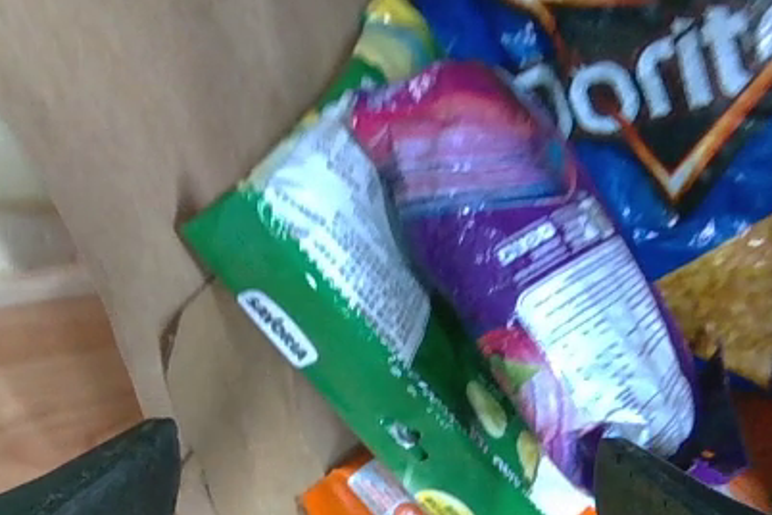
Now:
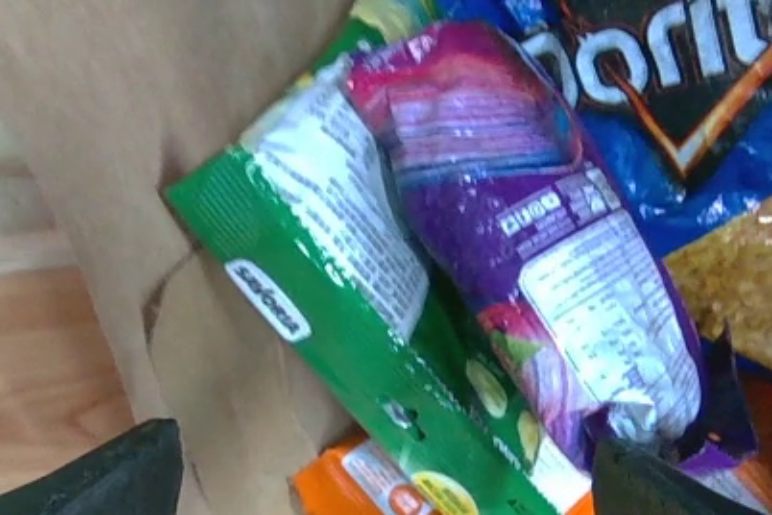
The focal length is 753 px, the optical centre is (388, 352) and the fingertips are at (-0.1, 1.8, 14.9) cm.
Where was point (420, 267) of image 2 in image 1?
[421, 294]
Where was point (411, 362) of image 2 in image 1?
[414, 385]
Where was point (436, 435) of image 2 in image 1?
[438, 454]
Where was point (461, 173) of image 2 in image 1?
[460, 206]
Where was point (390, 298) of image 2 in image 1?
[393, 325]
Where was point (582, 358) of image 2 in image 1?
[577, 380]
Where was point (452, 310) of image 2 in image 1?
[452, 335]
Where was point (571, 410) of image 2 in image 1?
[567, 430]
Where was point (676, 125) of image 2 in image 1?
[668, 153]
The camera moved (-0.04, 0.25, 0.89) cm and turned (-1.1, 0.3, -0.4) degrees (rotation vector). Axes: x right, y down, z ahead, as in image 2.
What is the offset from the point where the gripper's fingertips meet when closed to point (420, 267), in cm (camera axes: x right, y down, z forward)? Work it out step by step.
Match in image 1: (421, 294)
Lens distortion: small
Corrected for the turn = (421, 294) rotated by (1.1, -0.3, 0.4) degrees = (418, 280)
Disparity in y = 280 - 267 = 13 px
Pixels from centre = 280 - 352 = -72 px
Depth = (focal length × move down - pixels from centre × move ahead) / disparity = (753 × 0.25 - (-72) × 0.89) / 13 = (188.25 - (-64.08)) / 13 = 252.33 / 13 = 19.4 cm
Right of the camera = (x - centre x) × depth / focal length = (420 - 388) × 19.4 / 753 = 0.8 cm
Down from the camera = (y - centre y) × depth / focal length = (267 - 352) × 19.4 / 753 = -2.2 cm
From the fingertips = (right, down, depth) - fingertips = (0.8, -2.2, 19.4) - (-0.1, 1.8, 14.9) = (0.9, -4.0, 4.5) cm
Would closing now pinch that exact spot? no
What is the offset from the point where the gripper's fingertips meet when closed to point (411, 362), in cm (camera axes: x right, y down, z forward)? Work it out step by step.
Match in image 1: (414, 385)
Lens distortion: small
Corrected for the turn = (414, 385) rotated by (1.1, -0.3, 0.4) degrees = (410, 371)
Disparity in y = 371 - 362 = 9 px, too small to triangulate
Depth by eye ≈ 18.5 cm
Right of the camera = (x - centre x) × depth / focal length = (411 - 388) × 18.5 / 753 = 0.6 cm
Down from the camera = (y - centre y) × depth / focal length = (362 - 352) × 18.5 / 753 = 0.2 cm
From the fingertips = (right, down, depth) - fingertips = (0.6, 0.2, 18.5) - (-0.1, 1.8, 14.9) = (0.7, -1.6, 3.6) cm
Would closing now pinch that exact spot? no
